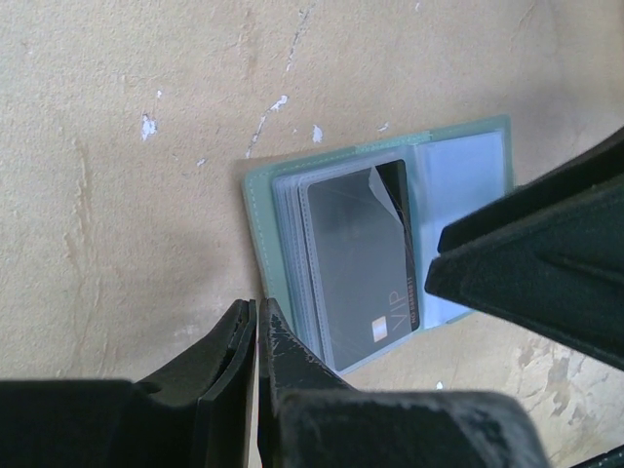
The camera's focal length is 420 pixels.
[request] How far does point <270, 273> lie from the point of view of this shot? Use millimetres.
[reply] It's 173 mm away.
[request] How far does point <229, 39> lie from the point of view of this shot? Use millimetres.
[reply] It's 157 mm away.
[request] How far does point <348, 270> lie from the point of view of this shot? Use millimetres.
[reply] It's 182 mm away.
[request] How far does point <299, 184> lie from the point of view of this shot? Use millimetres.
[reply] It's 164 mm away.
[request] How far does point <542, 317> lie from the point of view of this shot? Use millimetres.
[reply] It's 135 mm away.
